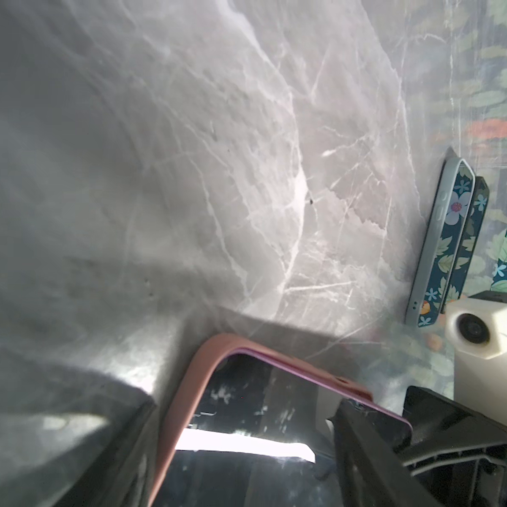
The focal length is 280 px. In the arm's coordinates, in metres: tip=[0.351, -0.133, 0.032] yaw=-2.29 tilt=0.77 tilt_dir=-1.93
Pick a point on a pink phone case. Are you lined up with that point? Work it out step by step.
Pink phone case: pixel (223, 345)
Going straight down, the gripper lands at: (224, 401)
Error right in the picture ≈ 0.003 m
Error up in the picture ≈ 0.018 m
Picture right, in the arm's axes = (cos(yaw), sin(yaw)) = (cos(-2.29), sin(-2.29)) = (-0.659, -0.752)
Picture up, in the arm's axes = (-sin(yaw), cos(yaw)) = (0.752, -0.659)
Move = error right × picture right + error up × picture up = 0.003 × (-0.659, -0.752) + 0.018 × (0.752, -0.659) = (0.012, -0.014) m
Target = tip + move = (0.351, -0.133) + (0.012, -0.014) = (0.363, -0.147) m
Distance to move = √(0.012² + (-0.014)²) = 0.018 m
Lined up (within 0.02 m)? 0.018 < 0.02, so yes
